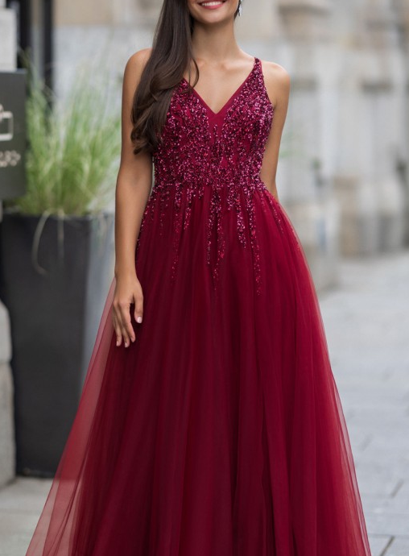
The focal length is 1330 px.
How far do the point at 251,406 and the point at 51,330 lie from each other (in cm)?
223

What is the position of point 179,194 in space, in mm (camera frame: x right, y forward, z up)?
(-71, 3737, 235)

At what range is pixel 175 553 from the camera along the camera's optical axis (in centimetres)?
358

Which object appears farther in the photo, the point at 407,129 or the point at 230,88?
the point at 407,129

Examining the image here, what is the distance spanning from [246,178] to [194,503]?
918 mm

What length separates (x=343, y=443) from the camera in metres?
3.83

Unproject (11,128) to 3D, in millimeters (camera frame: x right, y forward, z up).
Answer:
(-776, 5337, 601)

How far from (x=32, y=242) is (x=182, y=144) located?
2.17 meters

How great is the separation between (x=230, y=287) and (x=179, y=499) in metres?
0.60

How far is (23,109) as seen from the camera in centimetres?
544

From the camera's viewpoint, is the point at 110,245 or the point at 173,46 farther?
the point at 110,245

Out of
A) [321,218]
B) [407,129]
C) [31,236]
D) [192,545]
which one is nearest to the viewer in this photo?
[192,545]

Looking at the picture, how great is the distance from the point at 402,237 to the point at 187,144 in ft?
37.9

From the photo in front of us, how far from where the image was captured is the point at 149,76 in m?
3.66

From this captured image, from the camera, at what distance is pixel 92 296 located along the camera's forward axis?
18.9 feet

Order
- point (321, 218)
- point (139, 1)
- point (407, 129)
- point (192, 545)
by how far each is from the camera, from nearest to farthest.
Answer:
point (192, 545)
point (139, 1)
point (321, 218)
point (407, 129)

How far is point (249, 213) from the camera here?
12.3 ft

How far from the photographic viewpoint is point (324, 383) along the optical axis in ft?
12.5

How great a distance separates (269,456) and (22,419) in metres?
2.33

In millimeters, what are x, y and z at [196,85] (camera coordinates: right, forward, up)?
(-21, 3689, 536)

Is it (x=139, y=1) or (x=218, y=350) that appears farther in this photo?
(x=139, y=1)

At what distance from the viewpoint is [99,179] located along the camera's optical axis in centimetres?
568

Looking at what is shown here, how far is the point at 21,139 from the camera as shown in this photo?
5.45 m
